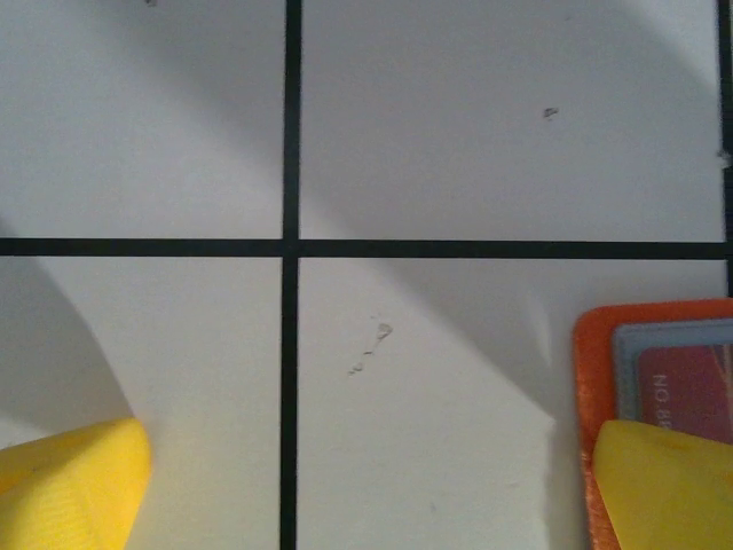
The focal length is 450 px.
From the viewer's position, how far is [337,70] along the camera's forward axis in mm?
101

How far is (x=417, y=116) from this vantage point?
101 millimetres

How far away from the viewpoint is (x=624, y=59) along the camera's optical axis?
0.103 metres

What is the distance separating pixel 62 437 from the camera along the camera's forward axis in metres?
0.081

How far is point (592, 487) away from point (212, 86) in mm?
121

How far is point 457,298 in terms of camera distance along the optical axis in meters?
0.099

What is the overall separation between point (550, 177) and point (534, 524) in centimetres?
7.6

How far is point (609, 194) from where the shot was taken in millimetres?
101

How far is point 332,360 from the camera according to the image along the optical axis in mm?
98

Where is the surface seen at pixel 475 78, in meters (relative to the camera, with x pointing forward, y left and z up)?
(0.102, -0.025, 0.045)

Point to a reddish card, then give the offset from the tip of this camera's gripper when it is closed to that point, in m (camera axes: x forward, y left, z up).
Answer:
[687, 391], offset (0.001, -0.067, 0.010)

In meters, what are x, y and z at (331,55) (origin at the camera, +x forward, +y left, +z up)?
(0.102, 0.007, 0.050)

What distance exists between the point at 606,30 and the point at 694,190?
0.042 metres

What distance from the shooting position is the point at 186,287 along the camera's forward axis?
0.098 metres

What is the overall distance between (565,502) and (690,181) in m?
0.077
